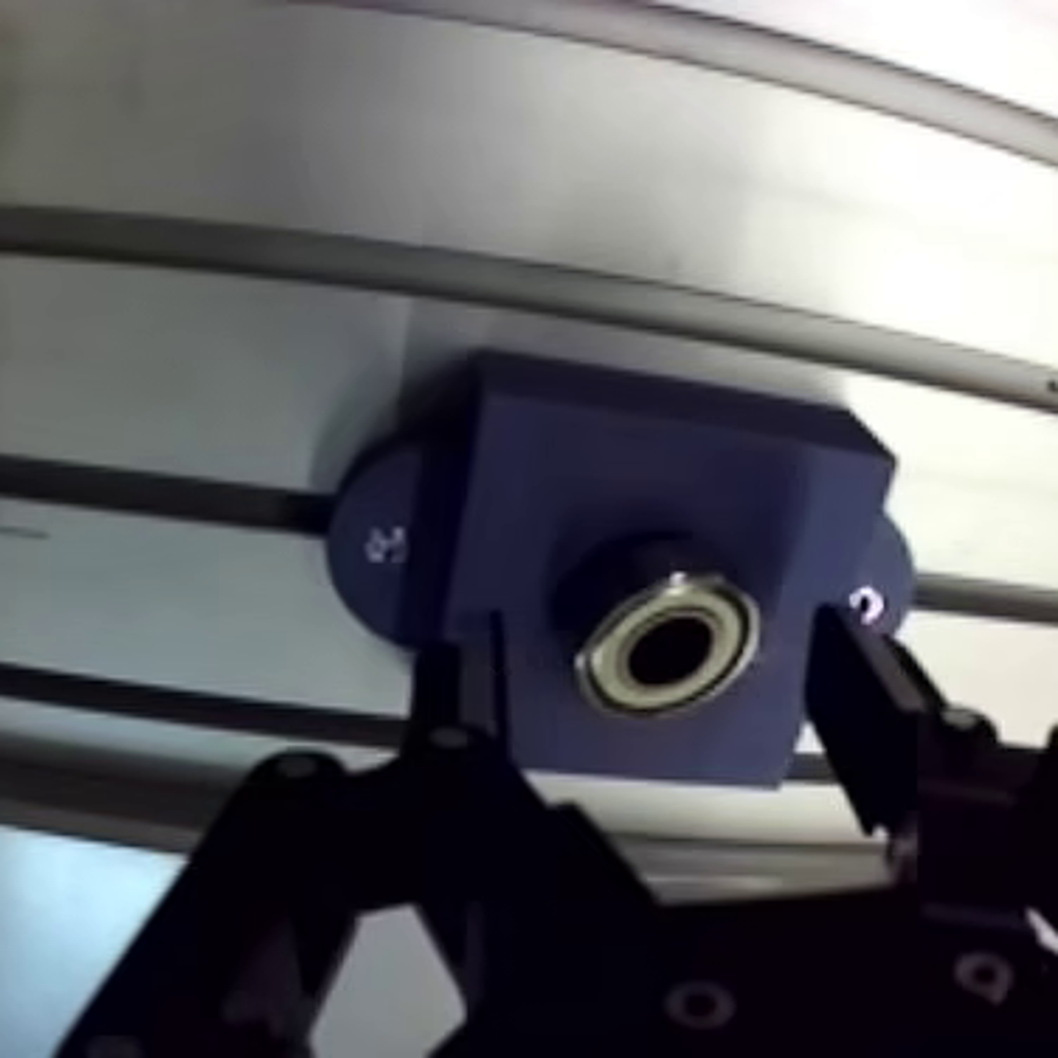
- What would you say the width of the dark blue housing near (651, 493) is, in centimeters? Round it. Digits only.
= 8
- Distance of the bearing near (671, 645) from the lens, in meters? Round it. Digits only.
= 0.19
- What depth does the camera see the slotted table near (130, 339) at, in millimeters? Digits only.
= 189
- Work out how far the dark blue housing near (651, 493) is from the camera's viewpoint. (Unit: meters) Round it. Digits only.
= 0.18
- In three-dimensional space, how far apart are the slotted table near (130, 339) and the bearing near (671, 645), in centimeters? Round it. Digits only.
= 11
